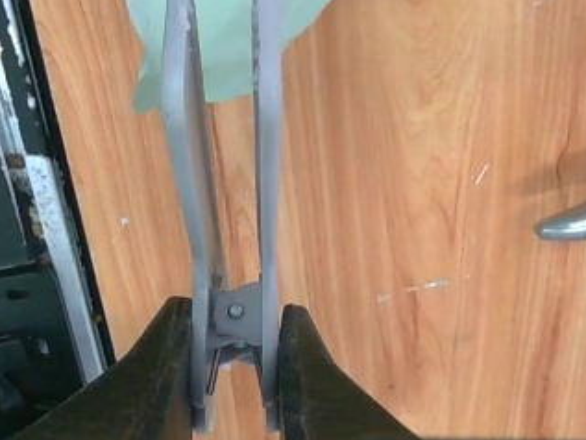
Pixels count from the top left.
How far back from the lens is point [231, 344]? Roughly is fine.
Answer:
Around 12 cm.
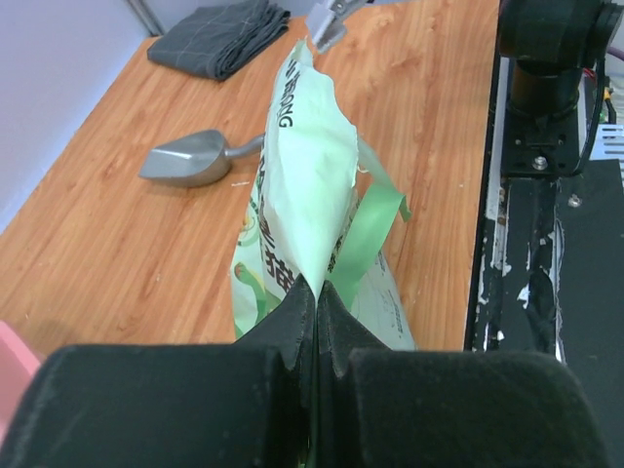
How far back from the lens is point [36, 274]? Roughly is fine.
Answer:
Around 53 cm.
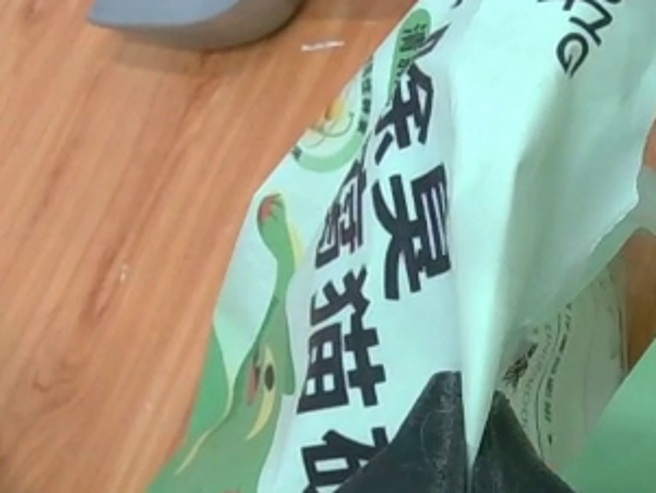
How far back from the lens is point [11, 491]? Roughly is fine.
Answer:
Around 44 cm.
